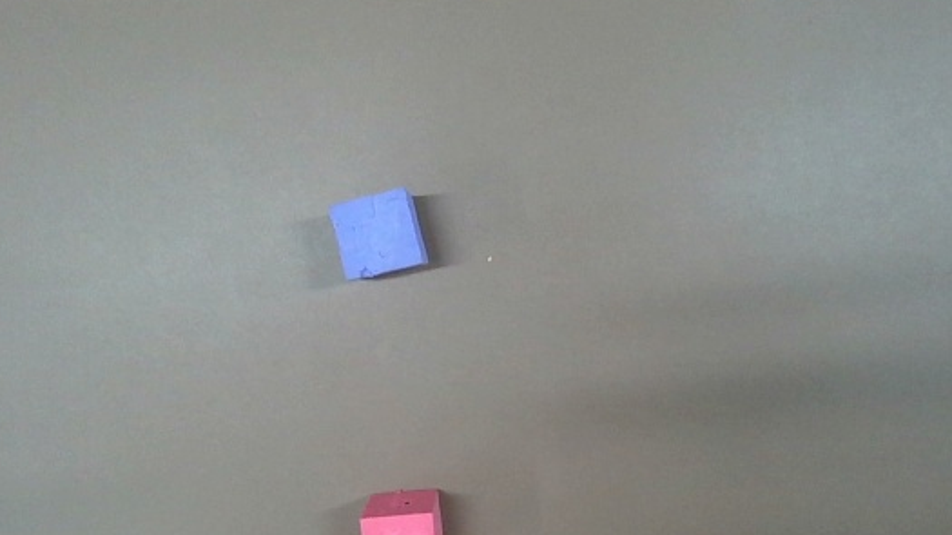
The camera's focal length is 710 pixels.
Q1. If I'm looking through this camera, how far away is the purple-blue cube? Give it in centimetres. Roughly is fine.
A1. 54 cm

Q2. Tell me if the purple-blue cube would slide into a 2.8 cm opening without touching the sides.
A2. No

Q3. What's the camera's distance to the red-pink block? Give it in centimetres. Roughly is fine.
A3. 57 cm

